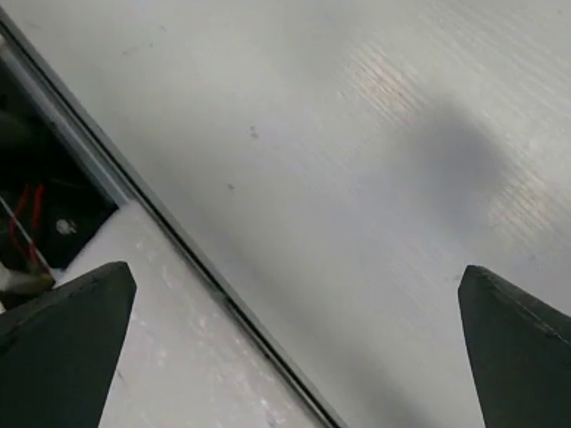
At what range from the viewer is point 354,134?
14.10 inches

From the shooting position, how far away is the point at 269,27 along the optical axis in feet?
1.29

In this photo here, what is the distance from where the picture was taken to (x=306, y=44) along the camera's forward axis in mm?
380

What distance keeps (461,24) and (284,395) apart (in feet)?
0.81

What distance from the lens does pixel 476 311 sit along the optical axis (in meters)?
0.13

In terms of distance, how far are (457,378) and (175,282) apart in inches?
7.55

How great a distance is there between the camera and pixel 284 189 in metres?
0.37

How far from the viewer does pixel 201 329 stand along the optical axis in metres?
0.38

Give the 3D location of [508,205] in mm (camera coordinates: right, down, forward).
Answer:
(124, -4, 314)

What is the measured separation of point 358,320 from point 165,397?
0.473 ft

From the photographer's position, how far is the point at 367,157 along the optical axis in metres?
0.35

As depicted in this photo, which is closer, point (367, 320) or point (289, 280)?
point (367, 320)

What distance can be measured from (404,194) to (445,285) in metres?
0.06

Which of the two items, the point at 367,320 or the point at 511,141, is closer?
the point at 511,141

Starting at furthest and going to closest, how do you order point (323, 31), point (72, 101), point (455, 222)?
point (72, 101), point (323, 31), point (455, 222)

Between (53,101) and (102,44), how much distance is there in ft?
0.20

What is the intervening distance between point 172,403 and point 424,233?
7.86 inches

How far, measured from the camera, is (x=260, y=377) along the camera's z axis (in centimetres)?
36.0

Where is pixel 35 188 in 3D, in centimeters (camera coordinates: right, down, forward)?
(-19.1, -2.0, 45.1)

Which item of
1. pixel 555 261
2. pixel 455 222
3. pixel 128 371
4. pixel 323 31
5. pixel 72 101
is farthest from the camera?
pixel 72 101

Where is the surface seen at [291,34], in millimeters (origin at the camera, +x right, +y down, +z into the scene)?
(4, -121, 386)

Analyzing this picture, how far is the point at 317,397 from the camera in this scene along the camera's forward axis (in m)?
0.35

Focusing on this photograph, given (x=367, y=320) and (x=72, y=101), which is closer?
(x=367, y=320)
